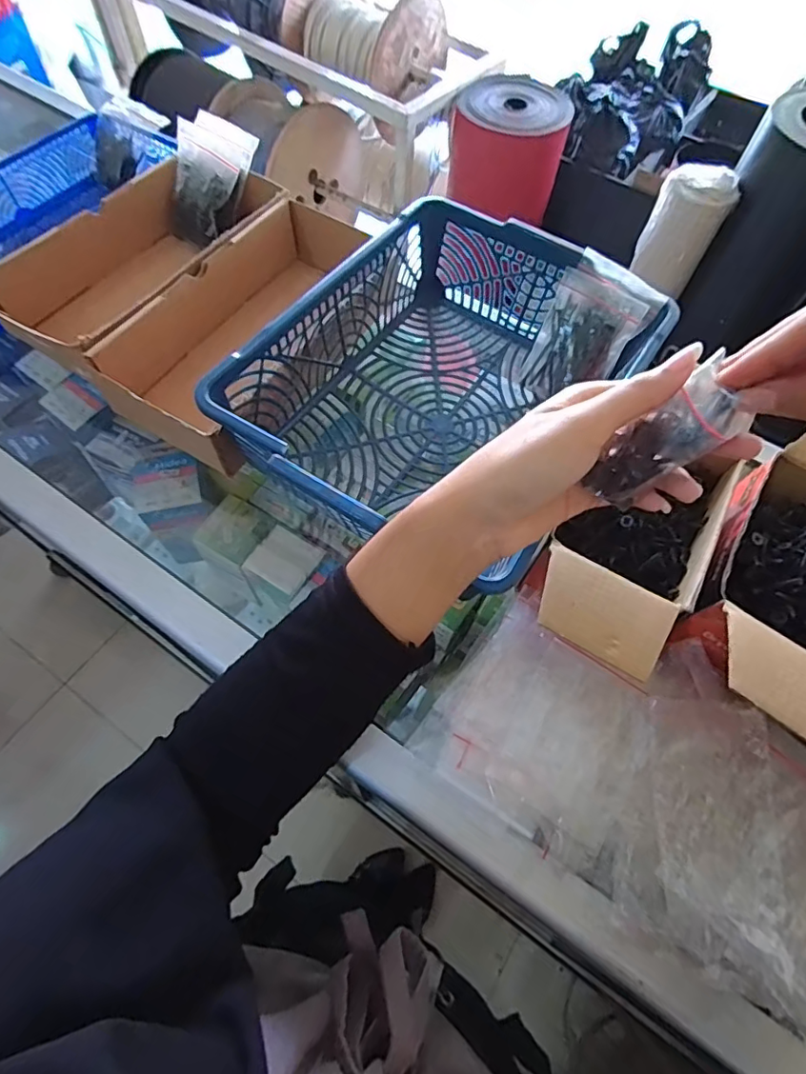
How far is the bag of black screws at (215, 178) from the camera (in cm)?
50.3
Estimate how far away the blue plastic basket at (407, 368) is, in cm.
40.0
